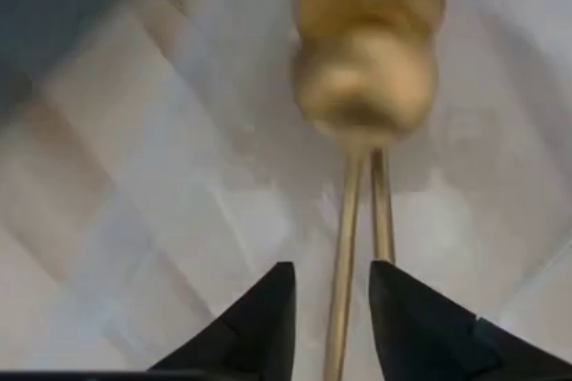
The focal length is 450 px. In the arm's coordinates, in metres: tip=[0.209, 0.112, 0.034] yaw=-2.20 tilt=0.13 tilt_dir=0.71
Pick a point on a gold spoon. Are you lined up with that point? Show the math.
Gold spoon: at (369, 3)
Spot straight below the gripper: (345, 209)
Gap right in the image ~ 0.006 m
Gap up in the image ~ 0.064 m
Image right, in the arm's axes = (cos(yaw), sin(yaw)) = (cos(-2.20), sin(-2.20)) = (-0.589, -0.808)
Image up, in the arm's axes = (-sin(yaw), cos(yaw)) = (0.808, -0.589)
Move = gap right * image right + gap up * image up = 0.006 * (-0.589, -0.808) + 0.064 * (0.808, -0.589) = (0.048, -0.043) m
Goal = tip + move = (0.209, 0.112) + (0.048, -0.043) = (0.257, 0.069) m
Length of the move = sqrt(0.048**2 + (-0.043)**2) = 0.064 m
Lined up (within 0.02 m)? 0.064 >= 0.02, so no
